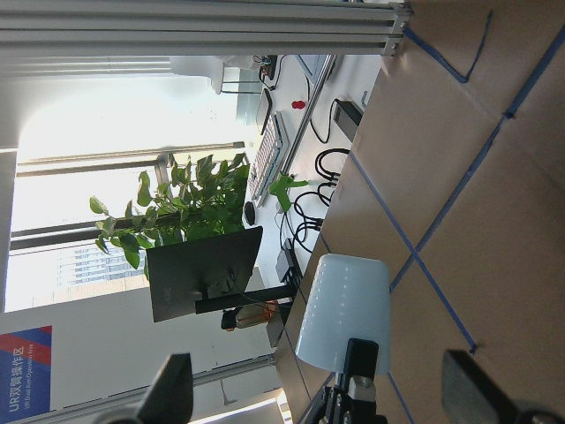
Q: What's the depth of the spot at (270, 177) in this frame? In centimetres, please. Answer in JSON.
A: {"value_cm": 140.4}
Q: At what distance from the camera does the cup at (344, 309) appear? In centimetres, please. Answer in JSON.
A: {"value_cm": 31.5}
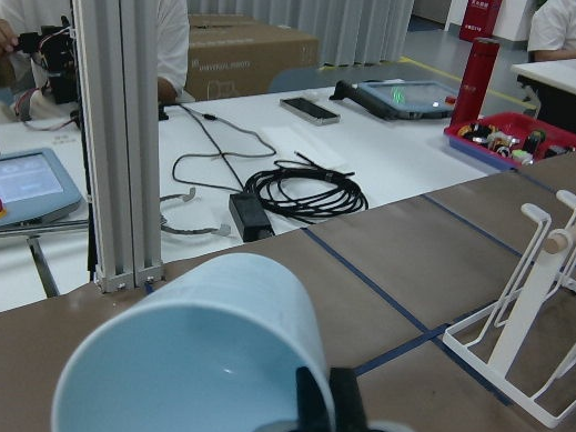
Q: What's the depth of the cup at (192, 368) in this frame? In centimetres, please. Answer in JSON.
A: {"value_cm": 21.1}
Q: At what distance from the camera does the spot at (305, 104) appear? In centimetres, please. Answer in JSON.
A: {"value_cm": 135.5}
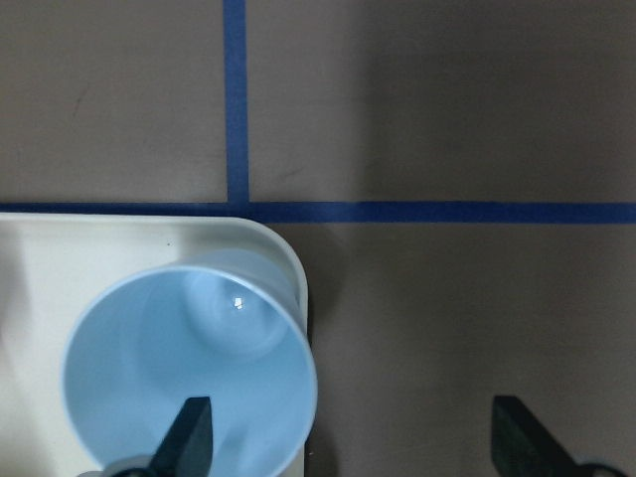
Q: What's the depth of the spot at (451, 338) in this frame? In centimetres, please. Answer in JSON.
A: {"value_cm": 22.5}
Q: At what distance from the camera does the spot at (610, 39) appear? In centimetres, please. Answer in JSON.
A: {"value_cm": 20.1}
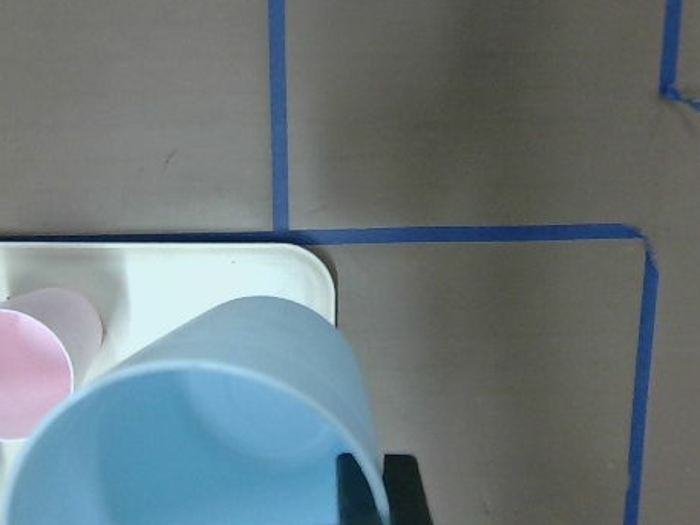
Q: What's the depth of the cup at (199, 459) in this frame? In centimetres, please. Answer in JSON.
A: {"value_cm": 21.3}
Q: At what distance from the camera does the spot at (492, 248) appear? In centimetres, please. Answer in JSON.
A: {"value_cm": 46.0}
